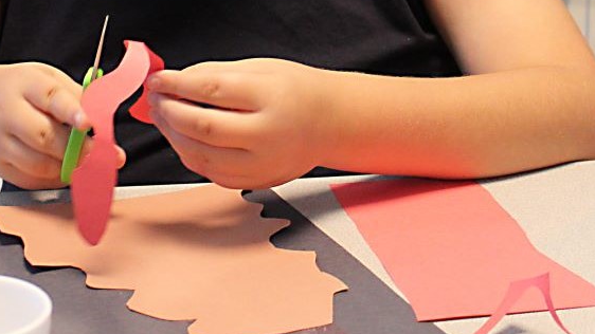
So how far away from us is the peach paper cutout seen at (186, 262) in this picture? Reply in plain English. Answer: 1.25 m, roughly.
